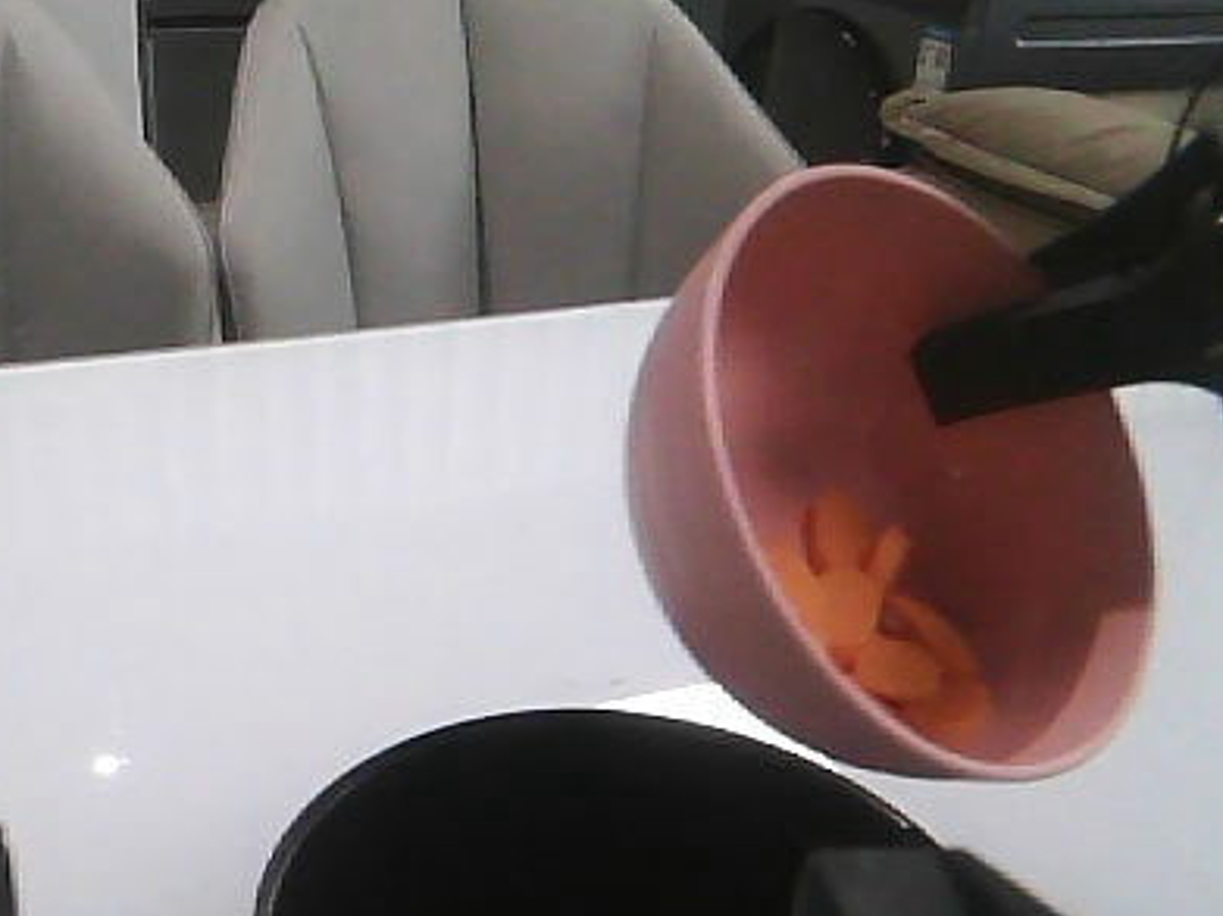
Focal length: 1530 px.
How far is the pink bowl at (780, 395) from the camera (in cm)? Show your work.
True size ≈ 12.9 cm
Opposite edges: (891, 173), (891, 770)
Size in pixels = 770 − 173 = 597 px
Distance from the camera = focal length × true size ÷ size in pixels = 1530 × 12.9 ÷ 597 = 33.1 cm
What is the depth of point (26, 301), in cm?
107.7
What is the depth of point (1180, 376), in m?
0.318
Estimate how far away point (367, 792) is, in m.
0.401
